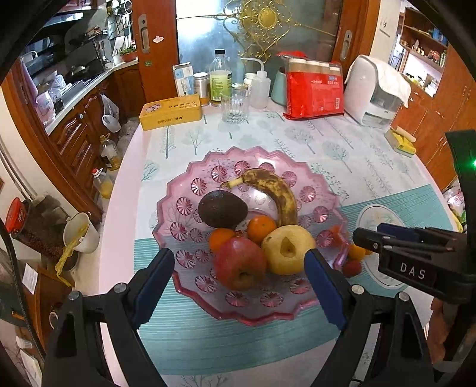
Q: Suppose the picture is drawn on a screen starting at its top row. Which shows up first, the banana or the yellow pear?
A: the banana
Q: Ranking the objects by how close they appear to the image's bottom edge, closest first, does the banana rank above the red apple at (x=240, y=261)?
A: no
